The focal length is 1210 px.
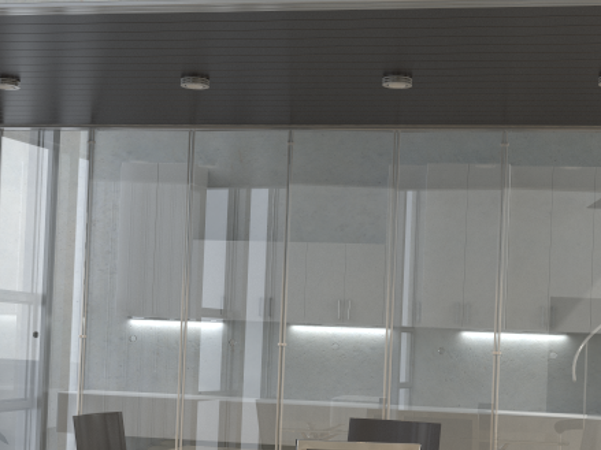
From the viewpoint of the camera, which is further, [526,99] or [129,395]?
[129,395]

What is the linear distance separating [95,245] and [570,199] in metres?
3.03

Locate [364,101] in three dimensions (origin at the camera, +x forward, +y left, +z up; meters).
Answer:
(6.83, -0.36, 0.68)

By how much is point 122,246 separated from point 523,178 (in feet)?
8.49

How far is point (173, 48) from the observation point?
5795 millimetres

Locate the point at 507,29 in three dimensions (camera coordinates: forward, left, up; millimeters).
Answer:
(5179, -873, 823)

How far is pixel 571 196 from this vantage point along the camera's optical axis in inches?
286

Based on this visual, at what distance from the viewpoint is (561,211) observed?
286 inches

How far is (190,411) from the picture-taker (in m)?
7.69

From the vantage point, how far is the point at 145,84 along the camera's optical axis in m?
6.63

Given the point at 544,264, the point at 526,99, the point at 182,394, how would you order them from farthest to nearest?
the point at 182,394 → the point at 544,264 → the point at 526,99

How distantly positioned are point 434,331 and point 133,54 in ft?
8.57

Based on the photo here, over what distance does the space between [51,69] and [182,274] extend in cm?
189

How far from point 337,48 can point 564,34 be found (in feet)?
3.43

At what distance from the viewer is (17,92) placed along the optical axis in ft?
23.0

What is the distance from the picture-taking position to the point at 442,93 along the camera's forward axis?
6.52 metres

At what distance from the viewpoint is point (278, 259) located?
7.61 m

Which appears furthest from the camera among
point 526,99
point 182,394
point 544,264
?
point 182,394

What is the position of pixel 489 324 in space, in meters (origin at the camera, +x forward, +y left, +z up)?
(7.27, -1.14, -0.60)

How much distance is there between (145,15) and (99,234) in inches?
114

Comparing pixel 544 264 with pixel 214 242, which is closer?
pixel 544 264

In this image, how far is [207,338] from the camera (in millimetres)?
7706
